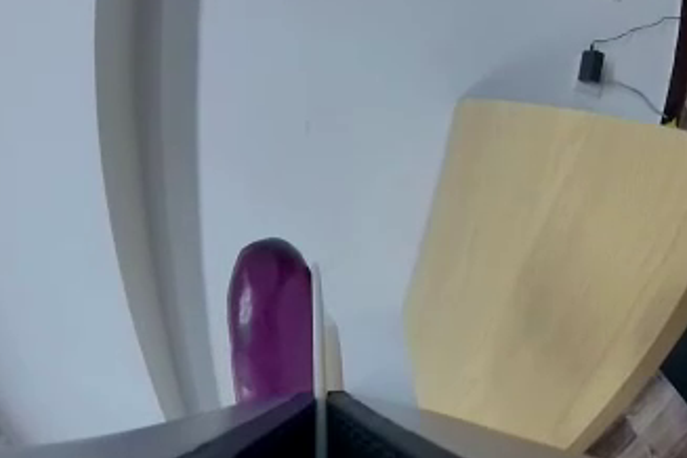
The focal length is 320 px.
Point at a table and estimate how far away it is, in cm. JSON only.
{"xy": [572, 261], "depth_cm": 27.3}
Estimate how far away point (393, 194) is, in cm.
78.6
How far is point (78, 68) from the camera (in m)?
0.536
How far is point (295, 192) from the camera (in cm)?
80.3
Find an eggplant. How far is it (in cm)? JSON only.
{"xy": [272, 320], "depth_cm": 13.8}
